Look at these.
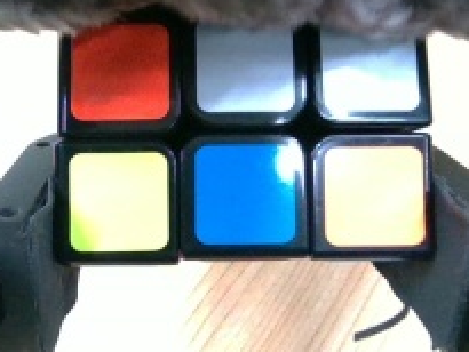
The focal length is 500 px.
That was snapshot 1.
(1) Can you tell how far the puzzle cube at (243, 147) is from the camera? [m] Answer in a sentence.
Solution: The photo places the puzzle cube at (243, 147) at a depth of 0.080m.
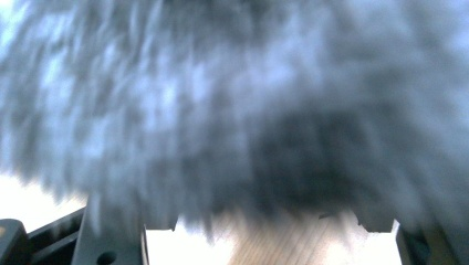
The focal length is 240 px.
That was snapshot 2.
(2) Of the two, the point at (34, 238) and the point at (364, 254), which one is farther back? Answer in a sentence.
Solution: Comparing the point at (364, 254) and the point at (34, 238), the more distant object is the point at (364, 254).
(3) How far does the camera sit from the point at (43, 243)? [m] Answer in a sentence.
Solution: The point at (43, 243) sits 0.059m from the camera.
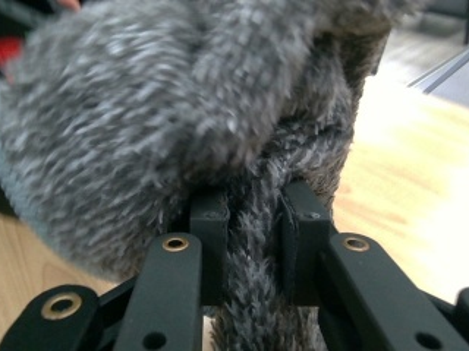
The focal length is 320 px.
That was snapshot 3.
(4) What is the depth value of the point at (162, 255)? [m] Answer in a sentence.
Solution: The distance between the camera and the point at (162, 255) comes out to 0.065m.
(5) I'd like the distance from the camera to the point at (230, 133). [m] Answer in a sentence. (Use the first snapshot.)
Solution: Seen from the camera, the point at (230, 133) lies at a depth of 0.080m.
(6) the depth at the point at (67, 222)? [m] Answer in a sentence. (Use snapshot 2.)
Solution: The point at (67, 222) is at a depth of 0.062m.
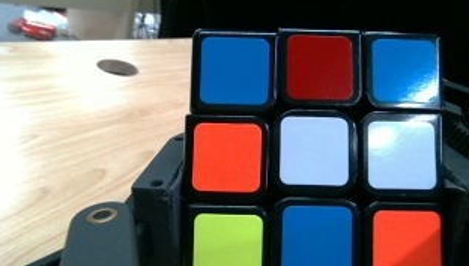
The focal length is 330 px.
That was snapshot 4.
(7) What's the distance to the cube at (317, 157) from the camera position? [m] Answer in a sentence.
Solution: The estimated depth of the cube at (317, 157) from the camera is 0.077m.
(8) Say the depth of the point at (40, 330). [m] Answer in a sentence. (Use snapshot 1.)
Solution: The camera depth at the point at (40, 330) is 0.075m.
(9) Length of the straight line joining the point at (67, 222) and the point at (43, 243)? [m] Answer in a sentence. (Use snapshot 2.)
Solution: The point at (43, 243) lies at a distance from the point at (67, 222) of about 0.006m.
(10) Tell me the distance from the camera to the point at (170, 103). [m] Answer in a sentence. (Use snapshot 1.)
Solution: In camera coordinates, the point at (170, 103) has a depth of 0.078m.
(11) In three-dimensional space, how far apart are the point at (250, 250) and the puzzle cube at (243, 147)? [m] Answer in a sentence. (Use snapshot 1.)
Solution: The distance separating the point at (250, 250) and the puzzle cube at (243, 147) is roughly 0.017m.
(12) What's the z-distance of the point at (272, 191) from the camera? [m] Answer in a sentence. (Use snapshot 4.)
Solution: The point at (272, 191) lies at roughly 0.080m from the camera.
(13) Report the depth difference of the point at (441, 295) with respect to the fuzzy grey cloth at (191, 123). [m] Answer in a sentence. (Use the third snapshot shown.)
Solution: From the viewpoint, the point at (441, 295) is farther than the fuzzy grey cloth at (191, 123) by approximately 0.139m.
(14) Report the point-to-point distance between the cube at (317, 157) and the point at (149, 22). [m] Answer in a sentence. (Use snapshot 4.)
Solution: The Euclidean distance from the cube at (317, 157) to the point at (149, 22) measures 2.017m.
